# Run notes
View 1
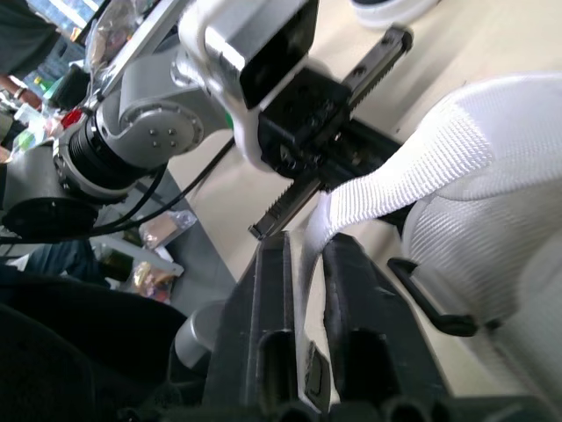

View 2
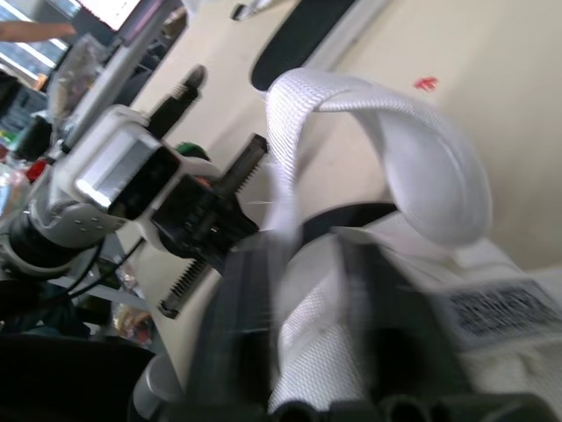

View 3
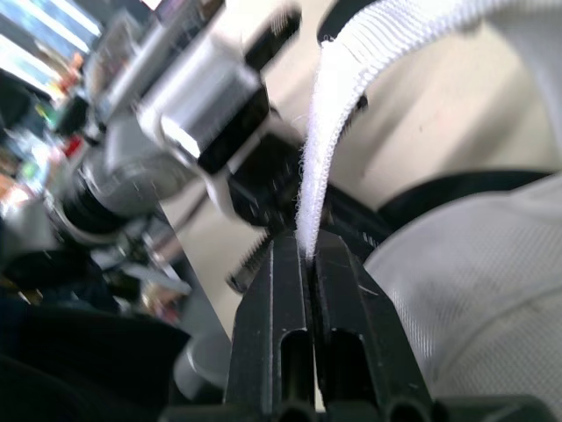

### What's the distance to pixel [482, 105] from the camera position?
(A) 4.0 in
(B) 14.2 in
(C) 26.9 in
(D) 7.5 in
(D)

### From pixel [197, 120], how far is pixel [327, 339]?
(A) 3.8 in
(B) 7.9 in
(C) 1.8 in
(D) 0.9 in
(A)

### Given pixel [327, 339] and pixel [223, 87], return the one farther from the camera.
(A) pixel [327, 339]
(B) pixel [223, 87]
(B)

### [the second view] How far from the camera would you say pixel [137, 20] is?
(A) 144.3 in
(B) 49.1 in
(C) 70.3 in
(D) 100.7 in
(B)

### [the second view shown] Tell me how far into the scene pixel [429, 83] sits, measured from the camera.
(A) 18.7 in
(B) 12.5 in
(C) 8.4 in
(C)

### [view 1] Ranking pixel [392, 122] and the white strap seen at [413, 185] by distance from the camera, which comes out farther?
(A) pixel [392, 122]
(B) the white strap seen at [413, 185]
(A)

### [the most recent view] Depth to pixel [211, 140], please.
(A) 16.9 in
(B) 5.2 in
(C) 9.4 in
(B)

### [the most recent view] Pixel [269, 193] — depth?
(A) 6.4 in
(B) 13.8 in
(A)

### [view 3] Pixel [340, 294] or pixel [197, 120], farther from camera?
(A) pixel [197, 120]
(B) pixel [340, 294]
(A)

